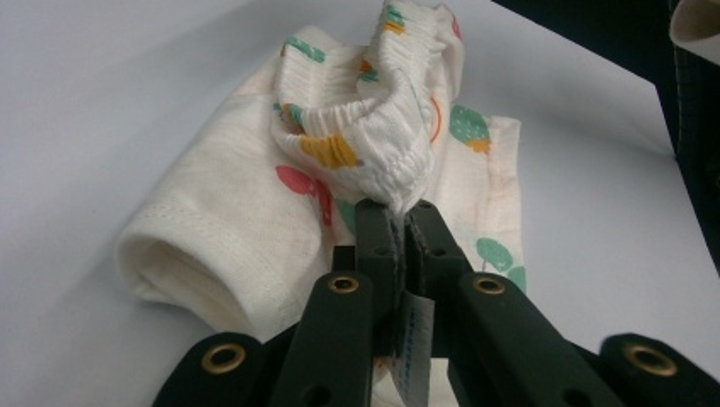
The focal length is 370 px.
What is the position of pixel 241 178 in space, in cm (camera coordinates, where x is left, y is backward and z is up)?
(2.9, -9.2, 0.6)

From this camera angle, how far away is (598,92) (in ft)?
0.94

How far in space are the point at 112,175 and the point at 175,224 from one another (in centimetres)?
5.6

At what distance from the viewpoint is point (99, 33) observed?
6.12 inches

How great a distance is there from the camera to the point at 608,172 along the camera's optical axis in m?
0.22

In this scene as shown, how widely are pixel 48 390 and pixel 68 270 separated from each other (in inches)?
1.17

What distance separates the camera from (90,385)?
0.08 metres

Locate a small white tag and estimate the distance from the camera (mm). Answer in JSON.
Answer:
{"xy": [416, 331], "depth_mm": 66}

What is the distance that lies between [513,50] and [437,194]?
0.634 ft

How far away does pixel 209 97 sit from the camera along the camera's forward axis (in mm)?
152

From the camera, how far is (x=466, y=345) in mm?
63

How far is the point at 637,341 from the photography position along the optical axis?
52 millimetres

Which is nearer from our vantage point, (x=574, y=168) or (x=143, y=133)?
(x=143, y=133)

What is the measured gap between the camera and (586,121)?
9.86 inches

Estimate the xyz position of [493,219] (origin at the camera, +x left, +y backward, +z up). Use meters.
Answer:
(-0.059, -0.159, -0.007)

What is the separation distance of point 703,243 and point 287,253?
242 millimetres

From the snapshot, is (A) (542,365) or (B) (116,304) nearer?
(A) (542,365)
